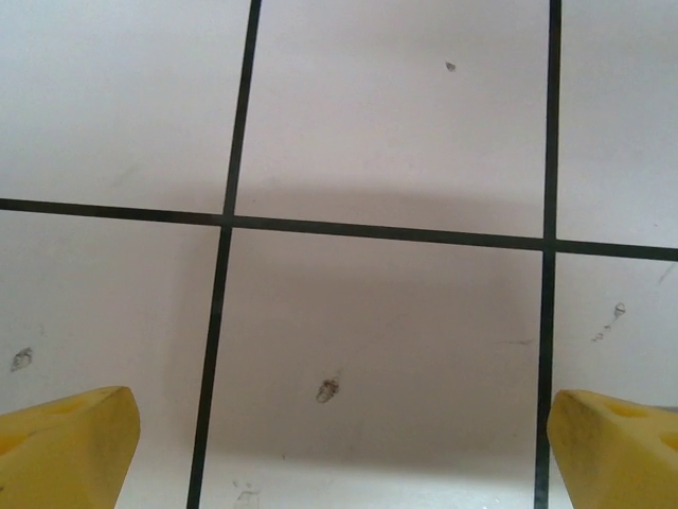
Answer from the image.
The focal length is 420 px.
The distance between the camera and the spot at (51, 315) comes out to 13.5 centimetres.
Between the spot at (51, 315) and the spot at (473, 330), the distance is 13.4 centimetres.
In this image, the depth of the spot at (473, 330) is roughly 12.4 centimetres.
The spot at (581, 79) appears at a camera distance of 13.1 centimetres.
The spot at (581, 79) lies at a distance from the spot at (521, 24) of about 2.6 centimetres.
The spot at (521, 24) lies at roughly 13.5 centimetres from the camera.
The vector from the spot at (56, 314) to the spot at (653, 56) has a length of 20.7 centimetres.
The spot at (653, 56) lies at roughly 13.0 centimetres from the camera.
